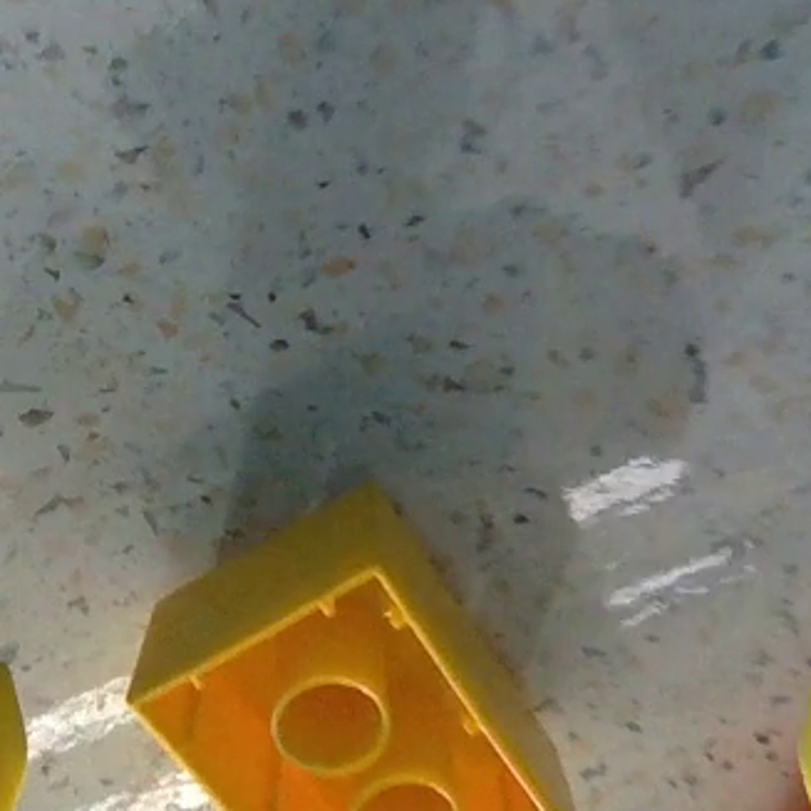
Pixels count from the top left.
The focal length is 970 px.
how far is the hand from the small yellow plastic brick located at (x=343, y=730) at the finger tips
A rough figure will do.
Answer:
2 cm
